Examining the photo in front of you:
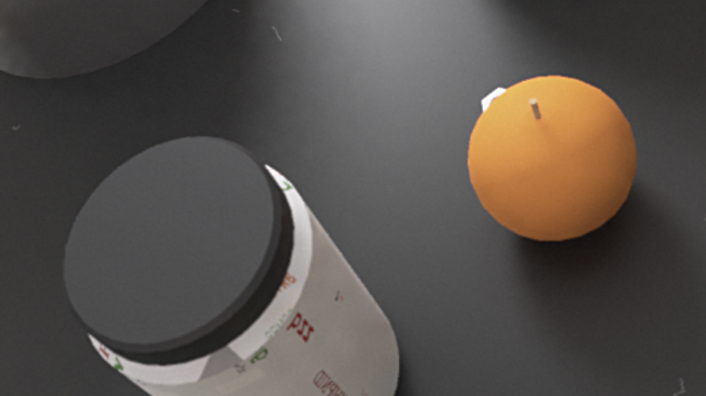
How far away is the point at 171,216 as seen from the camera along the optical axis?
1.103ft

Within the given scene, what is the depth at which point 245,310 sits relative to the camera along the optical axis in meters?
0.316

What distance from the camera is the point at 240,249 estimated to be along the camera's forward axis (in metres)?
0.322

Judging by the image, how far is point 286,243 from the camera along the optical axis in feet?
1.070

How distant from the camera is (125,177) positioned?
35.1 centimetres

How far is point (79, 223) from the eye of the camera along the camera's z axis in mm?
347
